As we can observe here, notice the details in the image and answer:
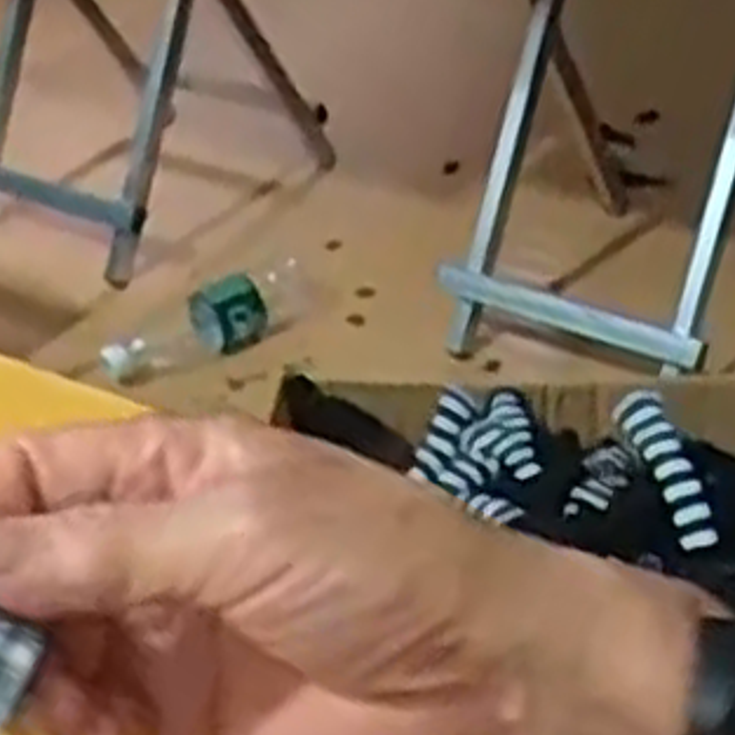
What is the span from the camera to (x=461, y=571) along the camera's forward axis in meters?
0.320

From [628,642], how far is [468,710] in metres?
0.037

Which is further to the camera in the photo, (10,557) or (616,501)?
(616,501)

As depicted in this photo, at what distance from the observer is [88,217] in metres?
1.708

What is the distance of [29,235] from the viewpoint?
5.766ft

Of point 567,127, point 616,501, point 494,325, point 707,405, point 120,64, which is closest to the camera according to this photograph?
point 616,501

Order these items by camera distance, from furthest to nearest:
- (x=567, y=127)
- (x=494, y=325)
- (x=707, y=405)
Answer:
(x=567, y=127) → (x=494, y=325) → (x=707, y=405)

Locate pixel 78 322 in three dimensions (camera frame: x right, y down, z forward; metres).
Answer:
(-0.305, -0.047, 1.666)

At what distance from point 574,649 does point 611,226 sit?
1516mm

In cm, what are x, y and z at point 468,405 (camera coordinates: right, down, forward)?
(7.2, 2.7, 110.5)

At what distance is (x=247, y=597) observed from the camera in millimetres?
310

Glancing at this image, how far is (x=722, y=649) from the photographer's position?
0.336 m

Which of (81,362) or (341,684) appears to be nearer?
(341,684)

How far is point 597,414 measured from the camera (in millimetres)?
1108

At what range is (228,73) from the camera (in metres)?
1.854

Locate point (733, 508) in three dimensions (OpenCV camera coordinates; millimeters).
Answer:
(232, 89, 967)

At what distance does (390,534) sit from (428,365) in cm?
123.1

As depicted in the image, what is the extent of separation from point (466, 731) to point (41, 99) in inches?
70.54

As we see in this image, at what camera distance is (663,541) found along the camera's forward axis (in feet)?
3.155

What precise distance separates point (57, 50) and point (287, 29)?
308 millimetres

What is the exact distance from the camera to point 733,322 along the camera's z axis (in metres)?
1.402

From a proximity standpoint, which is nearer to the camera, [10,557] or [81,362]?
[10,557]

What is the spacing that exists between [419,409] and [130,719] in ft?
2.618
